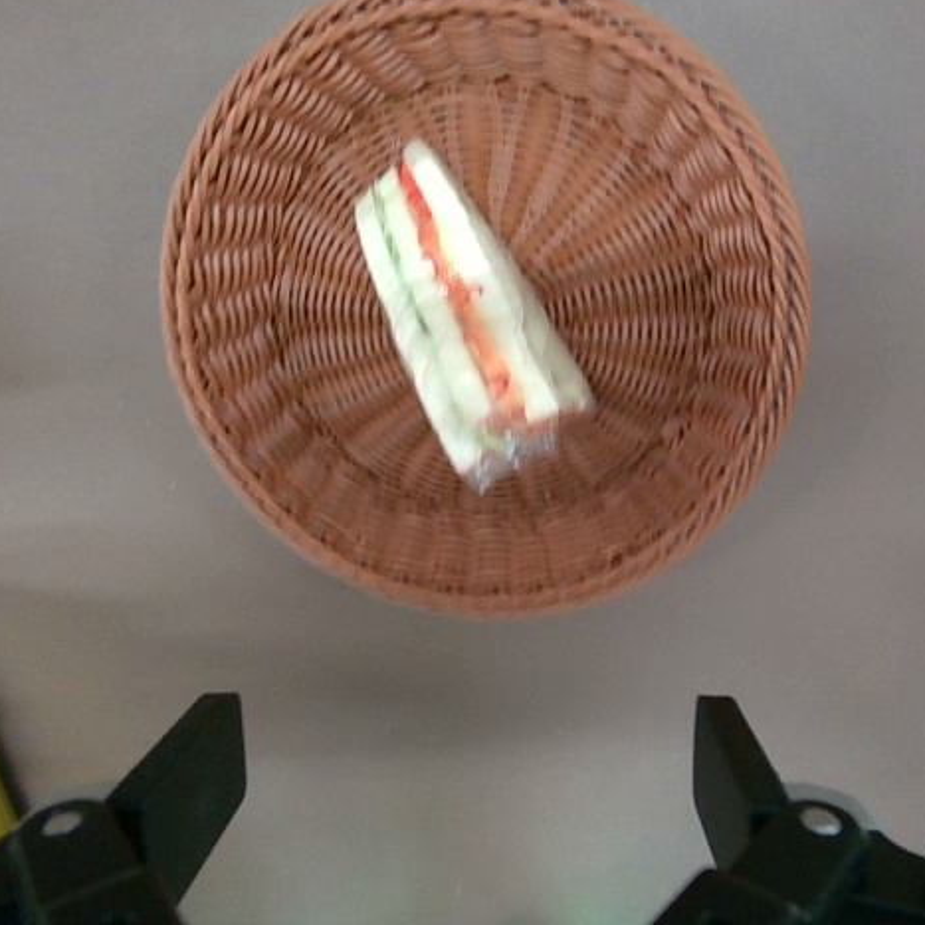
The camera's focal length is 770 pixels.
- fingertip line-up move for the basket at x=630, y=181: 5.9cm to the right, 14.8cm up
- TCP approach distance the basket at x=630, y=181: 22.0cm
